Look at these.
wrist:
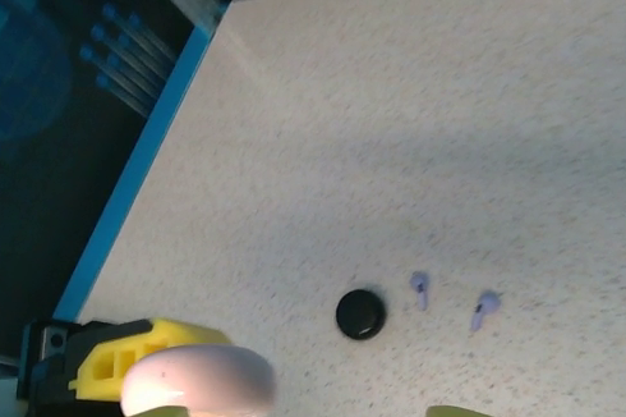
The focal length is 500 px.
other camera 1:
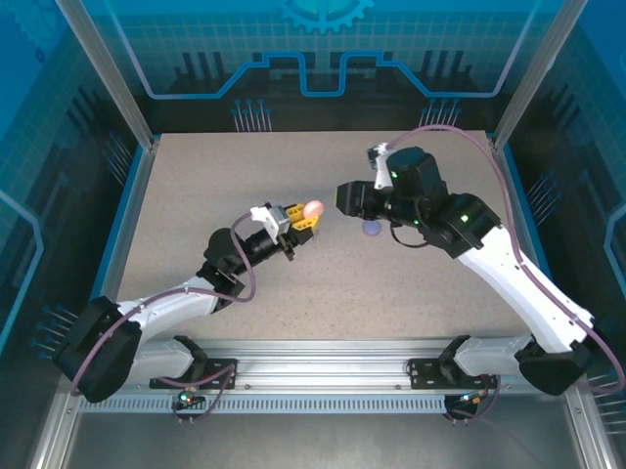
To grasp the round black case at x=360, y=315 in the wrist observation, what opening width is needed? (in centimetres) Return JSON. {"result_cm": 4.7}
